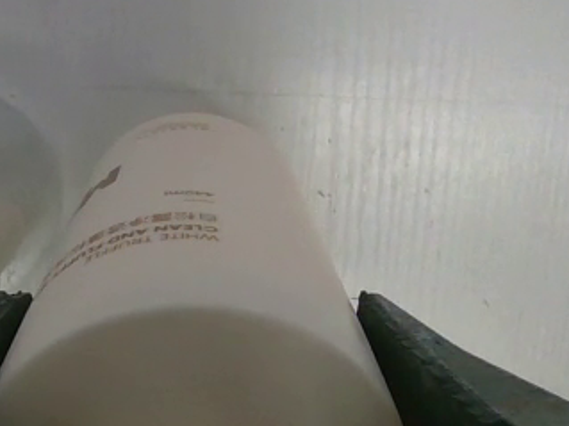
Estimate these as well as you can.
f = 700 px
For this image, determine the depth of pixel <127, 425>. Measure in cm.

About 9.3 centimetres.

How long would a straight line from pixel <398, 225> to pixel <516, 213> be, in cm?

I'd say 4.2 centimetres.

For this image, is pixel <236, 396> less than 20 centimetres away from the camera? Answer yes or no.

yes

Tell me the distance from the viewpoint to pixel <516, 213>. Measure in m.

That's 0.263 metres.

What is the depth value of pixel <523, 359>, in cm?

Depth: 28.0 centimetres.

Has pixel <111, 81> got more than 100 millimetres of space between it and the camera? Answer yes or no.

yes

